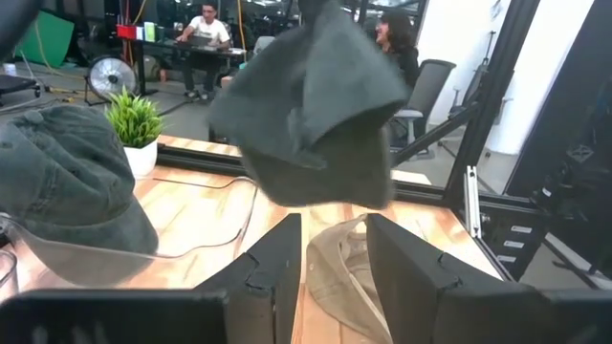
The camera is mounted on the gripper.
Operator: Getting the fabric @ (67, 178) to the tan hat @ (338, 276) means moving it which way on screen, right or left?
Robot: Right.
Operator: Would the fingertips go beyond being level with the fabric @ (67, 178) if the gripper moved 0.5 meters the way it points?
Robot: Yes.
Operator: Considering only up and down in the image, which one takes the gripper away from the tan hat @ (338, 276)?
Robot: Up.
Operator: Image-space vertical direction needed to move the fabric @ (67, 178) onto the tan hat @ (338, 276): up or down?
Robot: Down.
